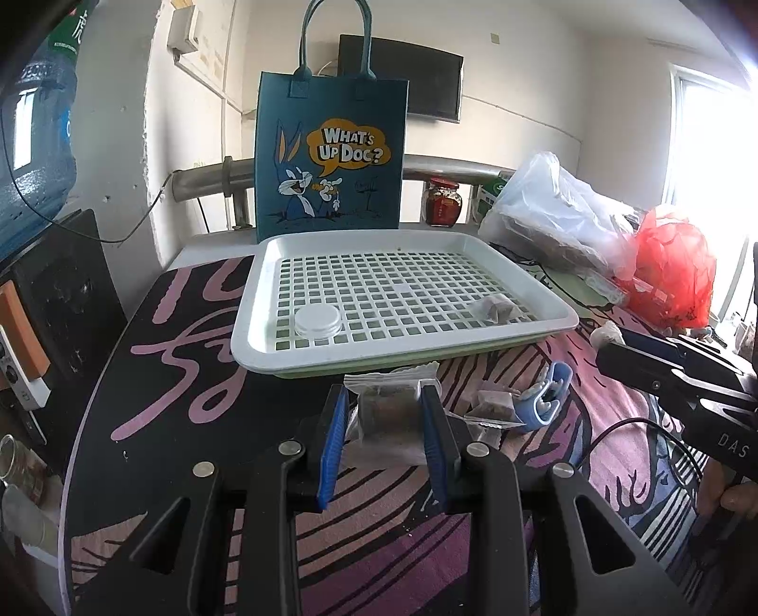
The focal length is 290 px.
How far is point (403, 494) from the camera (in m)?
0.140
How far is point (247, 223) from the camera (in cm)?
50.9
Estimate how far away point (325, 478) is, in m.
0.072
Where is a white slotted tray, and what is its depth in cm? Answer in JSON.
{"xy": [403, 292], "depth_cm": 30.7}
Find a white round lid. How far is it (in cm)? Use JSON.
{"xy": [317, 321], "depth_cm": 23.0}
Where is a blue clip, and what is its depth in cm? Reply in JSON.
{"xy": [530, 415], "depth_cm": 16.4}
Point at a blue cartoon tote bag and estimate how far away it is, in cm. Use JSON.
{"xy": [330, 138], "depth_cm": 41.2}
